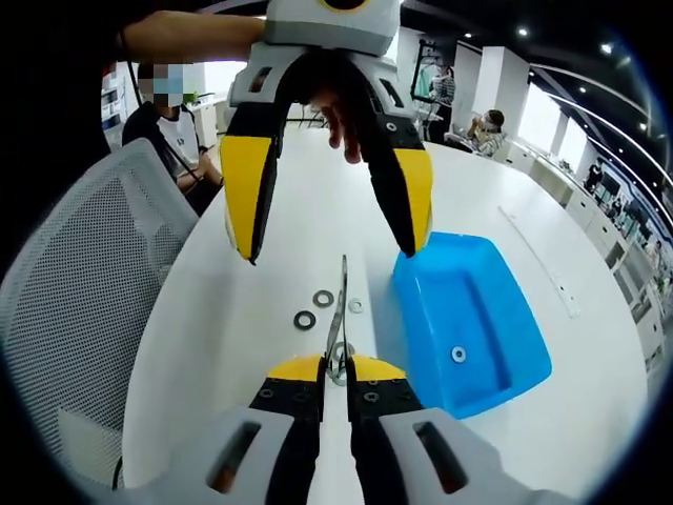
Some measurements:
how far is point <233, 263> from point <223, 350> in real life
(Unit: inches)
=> about 4.0 inches
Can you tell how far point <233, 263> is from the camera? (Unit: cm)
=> about 22.8 centimetres
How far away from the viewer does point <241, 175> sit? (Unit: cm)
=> about 7.3 centimetres
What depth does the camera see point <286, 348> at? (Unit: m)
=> about 0.168 metres
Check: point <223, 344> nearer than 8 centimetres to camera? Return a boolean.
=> false
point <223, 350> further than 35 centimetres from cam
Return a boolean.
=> false
